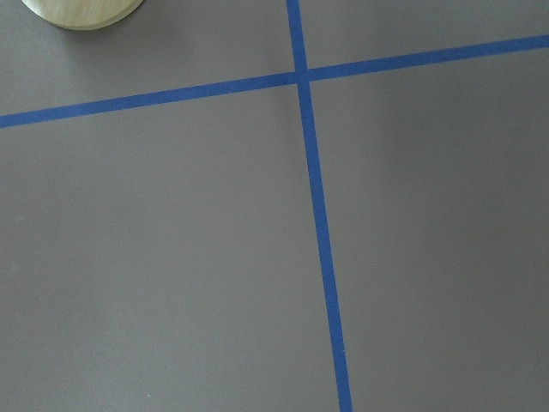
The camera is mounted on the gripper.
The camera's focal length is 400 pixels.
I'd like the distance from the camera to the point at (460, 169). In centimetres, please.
31.8 centimetres
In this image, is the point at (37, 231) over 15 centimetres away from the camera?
yes
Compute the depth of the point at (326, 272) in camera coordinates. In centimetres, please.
32.5 centimetres
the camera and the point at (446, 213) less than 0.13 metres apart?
no
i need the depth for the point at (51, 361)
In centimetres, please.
33.8 centimetres
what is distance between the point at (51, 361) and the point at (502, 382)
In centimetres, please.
37.4 centimetres
